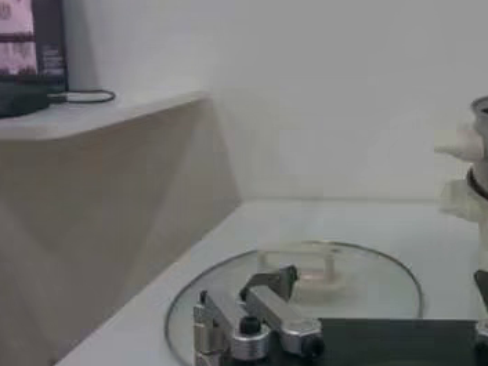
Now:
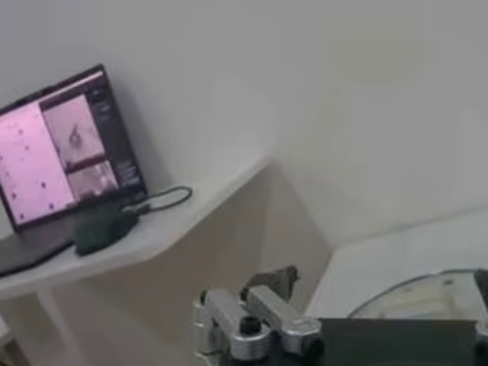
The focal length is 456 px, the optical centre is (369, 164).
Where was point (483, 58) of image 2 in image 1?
[434, 62]
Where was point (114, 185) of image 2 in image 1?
[33, 70]
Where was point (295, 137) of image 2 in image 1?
[237, 80]
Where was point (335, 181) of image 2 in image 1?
[263, 135]
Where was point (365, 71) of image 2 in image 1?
[323, 38]
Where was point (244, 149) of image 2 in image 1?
[182, 76]
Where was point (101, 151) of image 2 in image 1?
[30, 30]
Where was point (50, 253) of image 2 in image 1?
out of view
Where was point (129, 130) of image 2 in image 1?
[67, 20]
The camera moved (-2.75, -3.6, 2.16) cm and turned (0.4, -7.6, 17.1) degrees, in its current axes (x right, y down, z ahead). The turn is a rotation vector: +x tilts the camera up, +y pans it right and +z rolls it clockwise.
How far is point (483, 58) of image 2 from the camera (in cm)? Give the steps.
In image 1: (434, 62)
Lens distortion: small
With the camera's turn undone = (434, 62) rotated by (-0.4, 7.6, -17.1) degrees = (463, 39)
Parallax in x = 463 − 483 = -20 px
Pixels from centre = 463 − 369 = 94 px
Depth = (focal length × move right − pixels from centre × move ahead) ÷ parallax = (456 × (-2.75) − 94 × 2.16) ÷ (-20) = (-1254 − 203.04) ÷ (-20) = -1457.04 ÷ (-20) = 72.9 cm
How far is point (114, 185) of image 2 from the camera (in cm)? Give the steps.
In image 1: (33, 70)
Lens distortion: too large to triangulate
Depth by eye ≈ 87.0 cm
